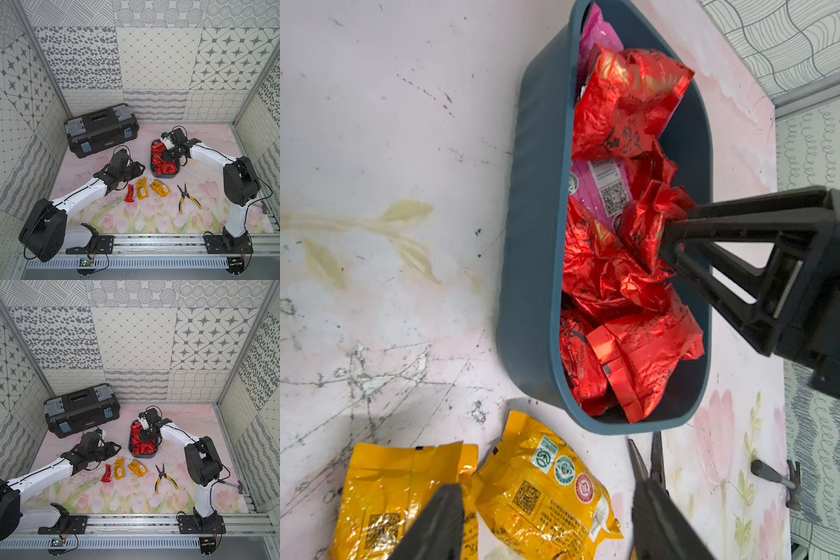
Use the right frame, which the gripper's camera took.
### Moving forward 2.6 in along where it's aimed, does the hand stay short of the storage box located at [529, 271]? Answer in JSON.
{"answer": true}

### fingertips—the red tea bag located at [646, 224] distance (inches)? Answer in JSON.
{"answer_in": 6.2}

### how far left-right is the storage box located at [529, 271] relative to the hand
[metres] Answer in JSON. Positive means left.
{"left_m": 0.010}

